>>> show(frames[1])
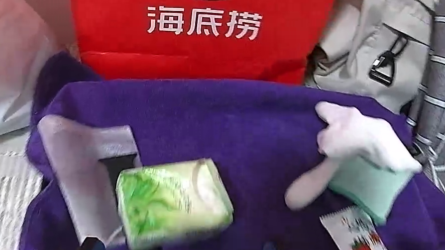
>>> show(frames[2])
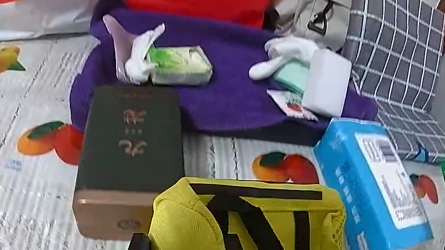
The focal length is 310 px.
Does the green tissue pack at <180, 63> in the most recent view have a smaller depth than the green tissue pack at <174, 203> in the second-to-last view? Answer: no
